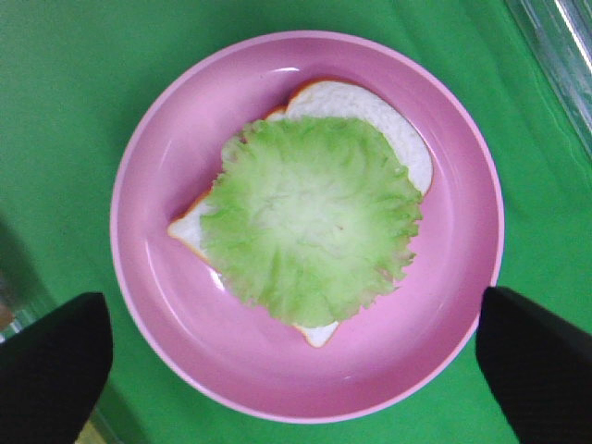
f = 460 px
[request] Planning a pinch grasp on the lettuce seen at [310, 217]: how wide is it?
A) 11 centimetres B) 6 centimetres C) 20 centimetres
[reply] A) 11 centimetres
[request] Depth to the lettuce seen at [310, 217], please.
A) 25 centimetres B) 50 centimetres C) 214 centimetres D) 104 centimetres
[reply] A) 25 centimetres
